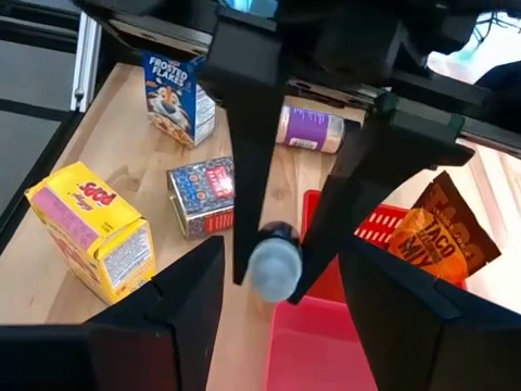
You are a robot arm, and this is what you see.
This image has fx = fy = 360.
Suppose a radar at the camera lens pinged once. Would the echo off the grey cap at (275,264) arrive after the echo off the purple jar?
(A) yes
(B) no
(B)
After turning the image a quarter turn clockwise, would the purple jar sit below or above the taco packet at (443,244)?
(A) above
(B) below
(A)
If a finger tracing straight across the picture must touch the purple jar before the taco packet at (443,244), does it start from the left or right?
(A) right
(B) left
(B)
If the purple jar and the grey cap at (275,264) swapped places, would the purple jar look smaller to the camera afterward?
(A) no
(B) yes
(A)
